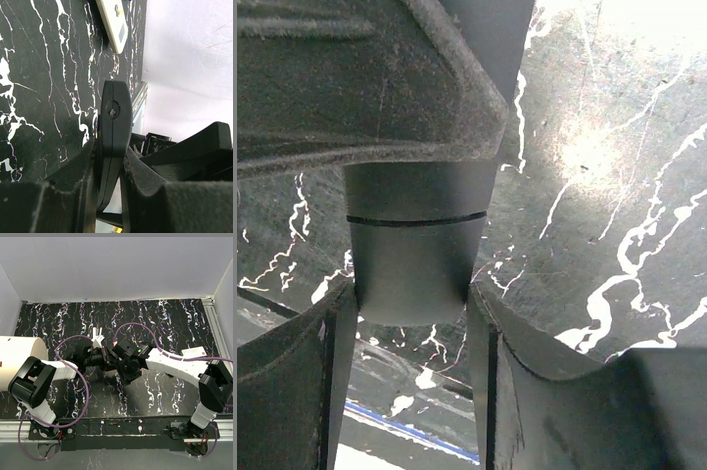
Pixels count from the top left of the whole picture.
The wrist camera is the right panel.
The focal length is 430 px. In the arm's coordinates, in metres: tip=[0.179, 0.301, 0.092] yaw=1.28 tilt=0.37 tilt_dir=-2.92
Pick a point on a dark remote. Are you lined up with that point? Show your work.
Dark remote: at (414, 264)
Where the gripper would land: (410, 289)
Error right in the image ≈ 0.004 m
Error up in the image ≈ 0.020 m
Image right, in the arm's axes = (cos(yaw), sin(yaw)) = (cos(1.28), sin(1.28)) = (0.287, 0.958)
Image up, in the arm's axes = (-sin(yaw), cos(yaw)) = (-0.958, 0.287)
Move = error right × image right + error up × image up = 0.004 × (0.287, 0.958) + 0.020 × (-0.958, 0.287) = (-0.018, 0.010) m
Goal = tip + move = (0.179, 0.301) + (-0.018, 0.010) = (0.161, 0.311) m
Length of the move = √((-0.018)² + 0.010²) = 0.021 m
Lined up (within 0.02 m)? 0.021 ≥ 0.02, so no
